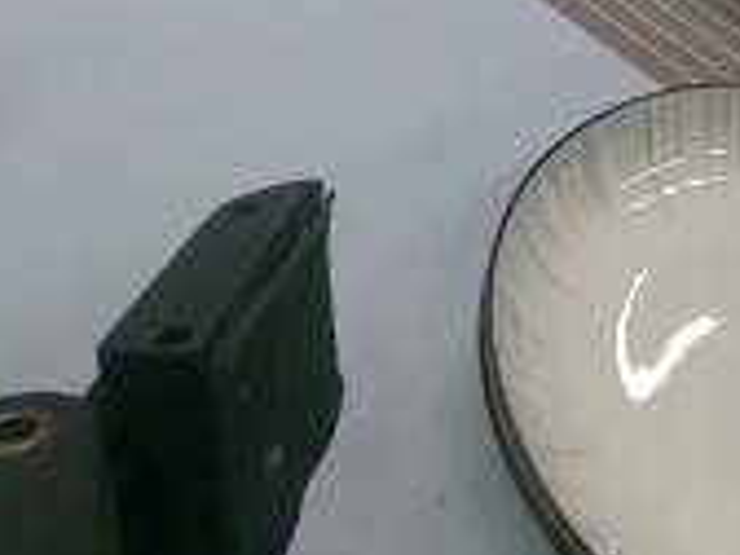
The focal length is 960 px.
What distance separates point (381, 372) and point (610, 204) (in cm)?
7.8

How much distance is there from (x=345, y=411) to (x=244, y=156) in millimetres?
92

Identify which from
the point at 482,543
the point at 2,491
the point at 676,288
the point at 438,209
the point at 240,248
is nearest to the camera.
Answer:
the point at 2,491

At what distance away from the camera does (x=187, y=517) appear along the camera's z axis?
0.081 meters

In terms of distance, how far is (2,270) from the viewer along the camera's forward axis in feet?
0.885

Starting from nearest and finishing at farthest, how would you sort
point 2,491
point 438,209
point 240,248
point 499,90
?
1. point 2,491
2. point 240,248
3. point 438,209
4. point 499,90

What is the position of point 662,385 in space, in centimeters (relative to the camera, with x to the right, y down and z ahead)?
(7.6, 2.8, 24.0)

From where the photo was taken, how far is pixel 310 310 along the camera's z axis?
0.099 m

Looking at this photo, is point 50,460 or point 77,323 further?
point 77,323

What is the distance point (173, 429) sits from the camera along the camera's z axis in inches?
3.09

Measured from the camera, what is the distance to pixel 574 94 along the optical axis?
1.055ft

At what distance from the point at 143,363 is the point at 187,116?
0.239m

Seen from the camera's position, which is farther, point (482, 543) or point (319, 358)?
point (482, 543)

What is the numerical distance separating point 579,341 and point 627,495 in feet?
0.139

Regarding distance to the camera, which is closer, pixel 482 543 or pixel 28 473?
pixel 28 473

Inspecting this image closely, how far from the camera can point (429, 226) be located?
11.19 inches

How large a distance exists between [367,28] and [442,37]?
26 millimetres

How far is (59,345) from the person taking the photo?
25.6cm

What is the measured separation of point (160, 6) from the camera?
337 mm

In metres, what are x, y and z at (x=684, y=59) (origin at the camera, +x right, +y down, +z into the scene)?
(0.115, -0.080, 0.336)

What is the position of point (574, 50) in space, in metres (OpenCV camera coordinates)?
(0.074, -0.081, 0.335)

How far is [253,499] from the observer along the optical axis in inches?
3.29
